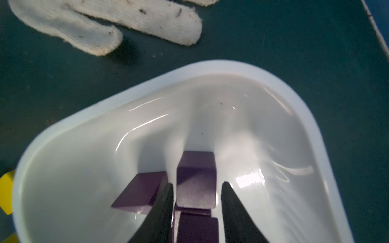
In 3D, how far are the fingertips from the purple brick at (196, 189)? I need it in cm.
About 0.3 cm straight-line.
